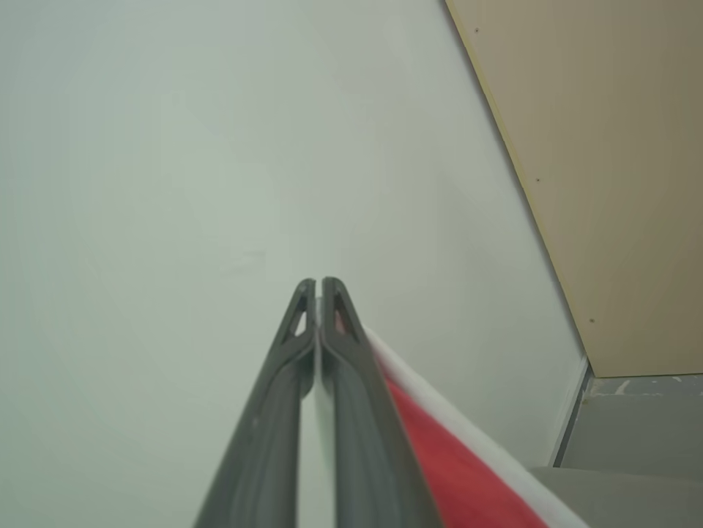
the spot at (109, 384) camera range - 31 cm
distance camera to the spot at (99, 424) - 30 cm
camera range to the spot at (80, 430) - 29 cm
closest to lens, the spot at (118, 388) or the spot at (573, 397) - the spot at (118, 388)
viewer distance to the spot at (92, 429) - 30 cm
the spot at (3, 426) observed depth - 25 cm
